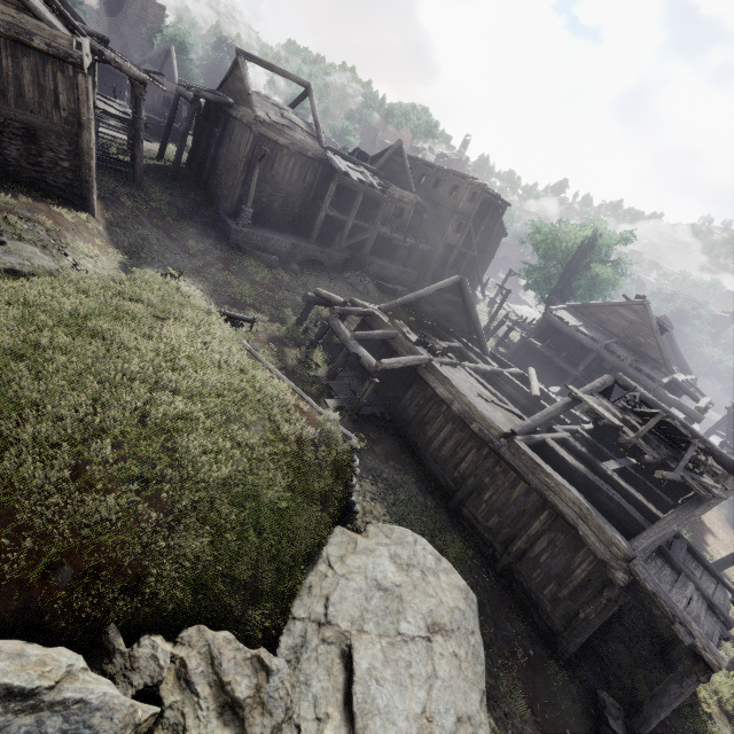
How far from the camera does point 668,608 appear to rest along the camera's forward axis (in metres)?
8.99

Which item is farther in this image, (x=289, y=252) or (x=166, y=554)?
(x=289, y=252)

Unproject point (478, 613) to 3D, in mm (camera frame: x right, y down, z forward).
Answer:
(3237, 7122, 10625)

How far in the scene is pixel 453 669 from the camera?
8016mm

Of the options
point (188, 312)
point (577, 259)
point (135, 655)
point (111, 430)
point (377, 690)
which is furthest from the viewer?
point (577, 259)

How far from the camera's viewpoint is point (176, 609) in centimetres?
594

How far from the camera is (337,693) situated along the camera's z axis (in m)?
6.88

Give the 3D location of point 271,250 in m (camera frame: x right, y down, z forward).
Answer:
(-6.14, -7.47, 23.55)

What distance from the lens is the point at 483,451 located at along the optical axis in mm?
13242

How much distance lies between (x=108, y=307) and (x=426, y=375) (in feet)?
36.2

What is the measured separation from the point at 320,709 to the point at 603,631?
10.5 metres

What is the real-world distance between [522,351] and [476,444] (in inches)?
800

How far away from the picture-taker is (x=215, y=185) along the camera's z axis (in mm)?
25312

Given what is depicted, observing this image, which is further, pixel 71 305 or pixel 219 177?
pixel 219 177

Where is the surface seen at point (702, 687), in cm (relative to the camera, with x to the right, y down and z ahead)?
(1110, 1061, 1215)

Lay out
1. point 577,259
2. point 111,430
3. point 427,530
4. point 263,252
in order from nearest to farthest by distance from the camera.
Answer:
point 111,430 → point 427,530 → point 263,252 → point 577,259

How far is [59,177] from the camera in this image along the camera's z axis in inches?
580

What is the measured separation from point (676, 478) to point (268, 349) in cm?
1529

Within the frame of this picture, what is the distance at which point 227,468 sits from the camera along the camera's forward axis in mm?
6980

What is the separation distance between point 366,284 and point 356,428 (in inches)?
609

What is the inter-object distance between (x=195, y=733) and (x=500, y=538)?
33.4 feet

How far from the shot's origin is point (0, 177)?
1362cm

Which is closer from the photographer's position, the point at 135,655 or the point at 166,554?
the point at 135,655
